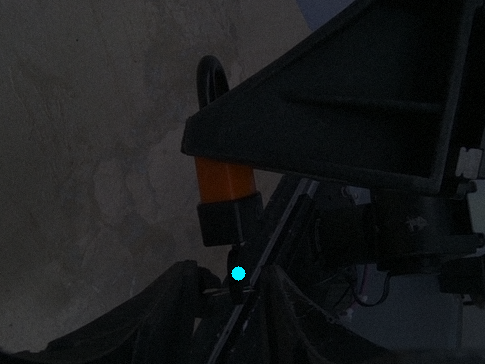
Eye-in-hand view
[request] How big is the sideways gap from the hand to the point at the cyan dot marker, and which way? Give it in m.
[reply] right by 0.005 meters
